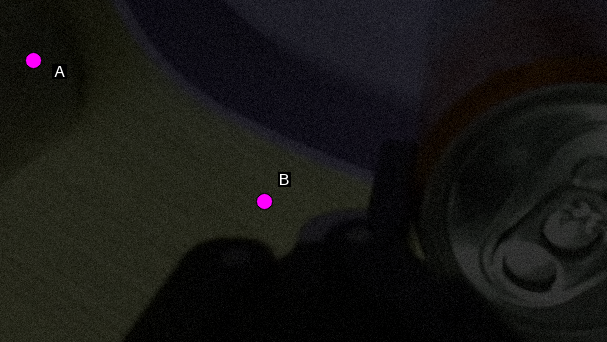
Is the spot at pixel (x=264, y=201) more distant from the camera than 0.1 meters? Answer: Yes
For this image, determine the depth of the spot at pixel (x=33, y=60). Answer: About 0.228 meters
